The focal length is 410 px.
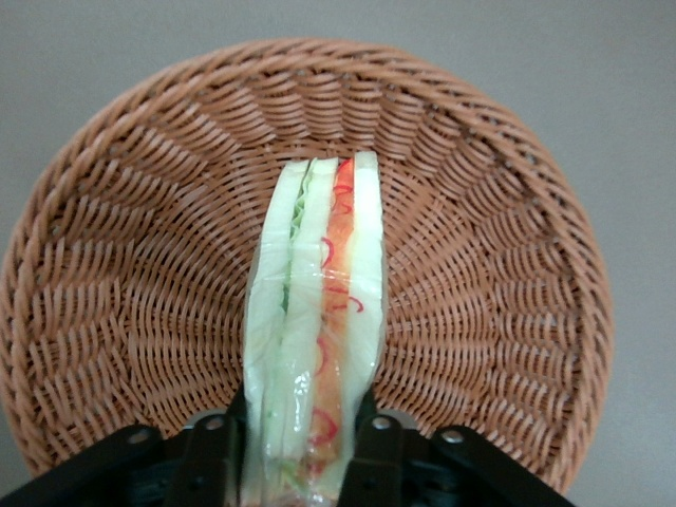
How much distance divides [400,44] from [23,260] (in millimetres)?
222

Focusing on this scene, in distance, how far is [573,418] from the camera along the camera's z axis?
0.199 metres

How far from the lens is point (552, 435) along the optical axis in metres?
0.208

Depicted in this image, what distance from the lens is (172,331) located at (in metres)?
0.232

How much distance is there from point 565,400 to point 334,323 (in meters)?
0.142

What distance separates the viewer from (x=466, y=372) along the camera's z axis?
24.1 cm

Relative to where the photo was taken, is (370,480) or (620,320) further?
(620,320)

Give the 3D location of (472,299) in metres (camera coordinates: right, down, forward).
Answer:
(0.076, 0.023, 0.235)

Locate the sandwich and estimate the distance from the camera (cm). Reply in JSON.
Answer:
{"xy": [315, 326], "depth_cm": 14.0}

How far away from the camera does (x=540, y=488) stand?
0.090 metres

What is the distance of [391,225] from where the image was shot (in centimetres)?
23.2

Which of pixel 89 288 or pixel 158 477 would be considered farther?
pixel 89 288

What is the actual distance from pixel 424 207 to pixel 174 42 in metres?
0.167

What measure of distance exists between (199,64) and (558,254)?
185mm

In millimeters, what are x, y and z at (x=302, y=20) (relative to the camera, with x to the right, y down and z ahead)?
(-22, -134, 229)

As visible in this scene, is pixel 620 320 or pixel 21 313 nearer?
pixel 21 313

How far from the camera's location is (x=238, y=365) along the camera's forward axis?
0.236 m

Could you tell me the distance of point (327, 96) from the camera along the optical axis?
19.4cm
